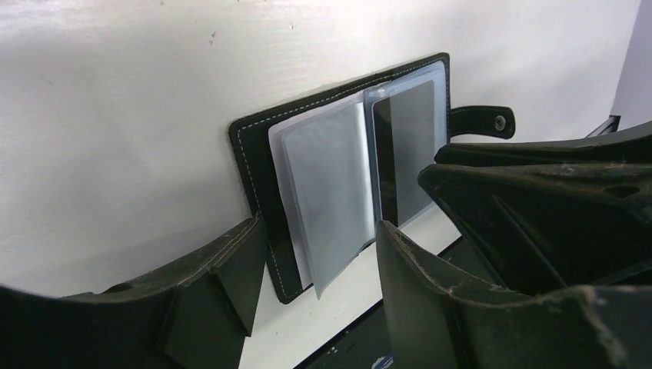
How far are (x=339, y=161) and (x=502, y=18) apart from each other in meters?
0.188

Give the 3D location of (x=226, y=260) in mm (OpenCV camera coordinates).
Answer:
(-30, 20, 95)

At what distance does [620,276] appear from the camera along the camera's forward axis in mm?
125

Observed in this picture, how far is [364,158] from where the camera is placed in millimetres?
184

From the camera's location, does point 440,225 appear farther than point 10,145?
Yes

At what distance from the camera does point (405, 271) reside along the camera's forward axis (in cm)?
8.6

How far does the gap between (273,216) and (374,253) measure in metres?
0.097

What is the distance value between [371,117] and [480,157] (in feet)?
0.211

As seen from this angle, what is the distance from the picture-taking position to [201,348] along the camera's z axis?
0.255 ft

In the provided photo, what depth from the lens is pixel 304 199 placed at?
164 millimetres

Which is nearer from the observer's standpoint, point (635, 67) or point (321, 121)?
point (321, 121)

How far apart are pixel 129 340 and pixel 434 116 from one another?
0.201m

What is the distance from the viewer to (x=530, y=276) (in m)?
0.155

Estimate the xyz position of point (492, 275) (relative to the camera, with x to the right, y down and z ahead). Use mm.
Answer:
(79, 42, 161)

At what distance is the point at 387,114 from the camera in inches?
7.21

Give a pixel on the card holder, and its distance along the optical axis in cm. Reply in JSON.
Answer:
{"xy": [262, 161], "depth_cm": 14.8}

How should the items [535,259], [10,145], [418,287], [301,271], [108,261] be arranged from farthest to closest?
[301,271]
[535,259]
[108,261]
[10,145]
[418,287]

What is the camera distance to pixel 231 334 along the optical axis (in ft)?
0.328
